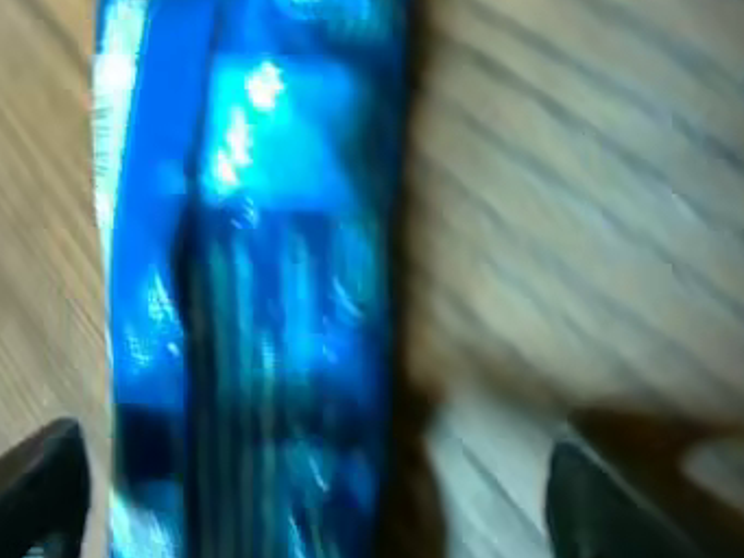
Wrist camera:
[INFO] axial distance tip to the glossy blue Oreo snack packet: 1.5 centimetres.
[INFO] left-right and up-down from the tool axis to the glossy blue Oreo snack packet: 0.9 centimetres left, 4.7 centimetres up.
